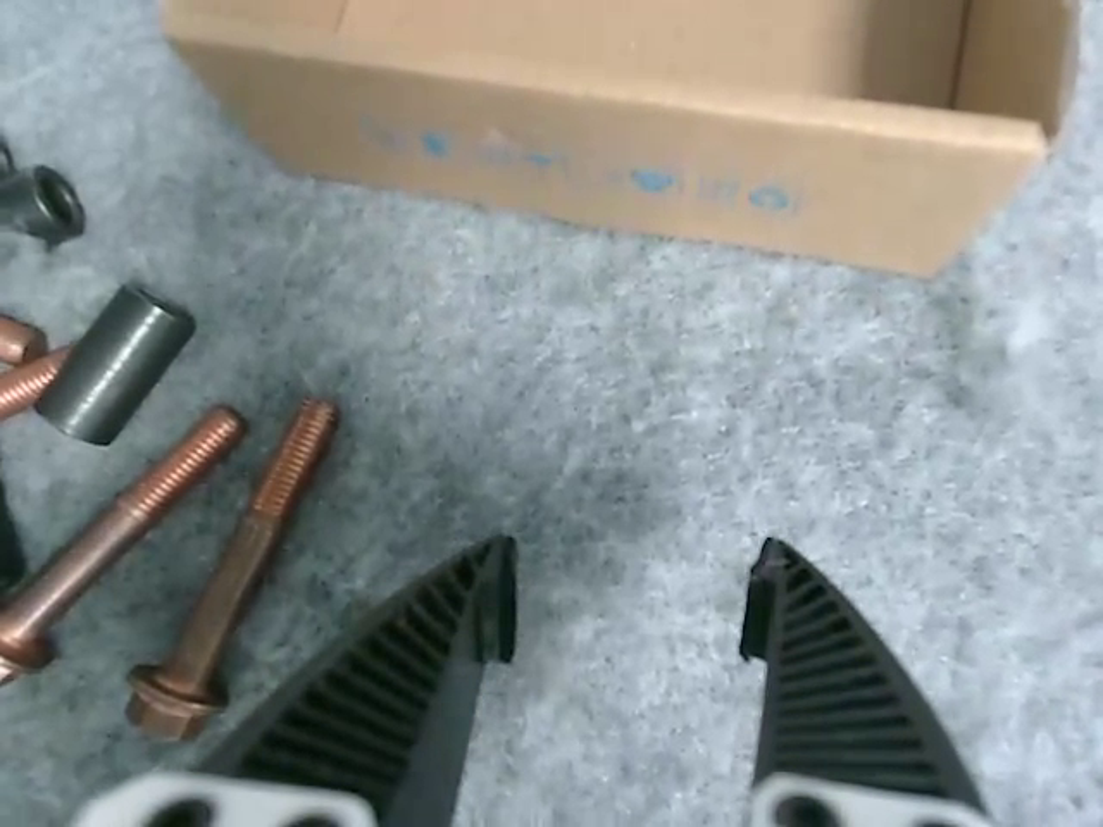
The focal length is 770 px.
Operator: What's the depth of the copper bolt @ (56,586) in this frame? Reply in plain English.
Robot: The camera is separated from the copper bolt @ (56,586) by 165 millimeters.
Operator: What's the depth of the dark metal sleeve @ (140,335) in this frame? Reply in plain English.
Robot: The camera is separated from the dark metal sleeve @ (140,335) by 175 millimeters.
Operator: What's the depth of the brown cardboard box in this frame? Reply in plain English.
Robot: The camera is separated from the brown cardboard box by 122 millimeters.
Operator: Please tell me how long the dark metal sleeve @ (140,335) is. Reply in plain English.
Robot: The length of the dark metal sleeve @ (140,335) is about 35 millimeters.
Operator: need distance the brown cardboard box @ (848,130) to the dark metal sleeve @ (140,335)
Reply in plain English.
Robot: The brown cardboard box @ (848,130) and the dark metal sleeve @ (140,335) are 152 millimeters apart.
